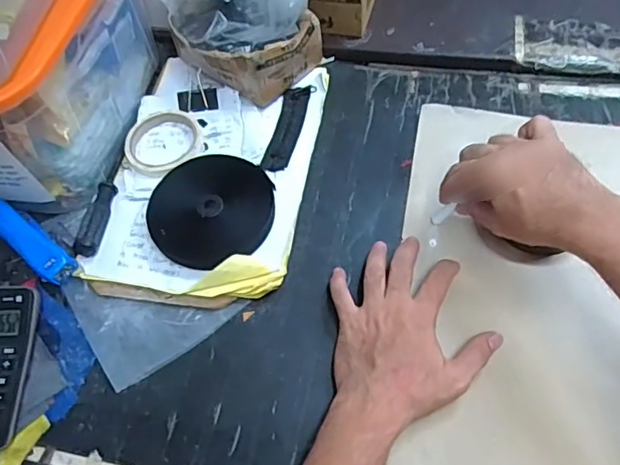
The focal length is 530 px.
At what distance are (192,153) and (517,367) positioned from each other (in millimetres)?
413

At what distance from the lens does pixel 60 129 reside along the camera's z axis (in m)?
0.526

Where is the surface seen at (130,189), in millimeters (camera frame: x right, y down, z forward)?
(-202, -49, 595)

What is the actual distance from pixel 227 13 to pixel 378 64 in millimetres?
207

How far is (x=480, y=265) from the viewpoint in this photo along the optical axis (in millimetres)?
525

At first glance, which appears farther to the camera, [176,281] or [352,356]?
[176,281]

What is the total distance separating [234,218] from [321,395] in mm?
204

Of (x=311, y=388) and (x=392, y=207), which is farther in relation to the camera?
(x=392, y=207)

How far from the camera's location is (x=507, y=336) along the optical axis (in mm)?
488

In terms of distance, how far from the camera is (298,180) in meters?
0.595

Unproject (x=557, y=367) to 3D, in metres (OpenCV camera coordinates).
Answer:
(0.221, 0.120, 0.468)

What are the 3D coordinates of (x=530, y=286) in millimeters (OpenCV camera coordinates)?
(212, 52, 506)

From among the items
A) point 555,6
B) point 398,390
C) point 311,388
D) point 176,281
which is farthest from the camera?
point 555,6

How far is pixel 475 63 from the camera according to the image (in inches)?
26.09

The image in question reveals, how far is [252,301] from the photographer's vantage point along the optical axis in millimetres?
525

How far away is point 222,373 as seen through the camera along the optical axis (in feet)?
1.615

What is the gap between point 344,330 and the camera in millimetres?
484

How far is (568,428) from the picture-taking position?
1.457ft

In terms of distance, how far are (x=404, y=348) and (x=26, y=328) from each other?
346 millimetres

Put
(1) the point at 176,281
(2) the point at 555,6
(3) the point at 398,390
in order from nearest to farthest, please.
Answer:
(3) the point at 398,390 → (1) the point at 176,281 → (2) the point at 555,6

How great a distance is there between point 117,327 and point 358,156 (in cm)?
32.2

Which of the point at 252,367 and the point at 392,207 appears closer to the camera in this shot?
the point at 252,367
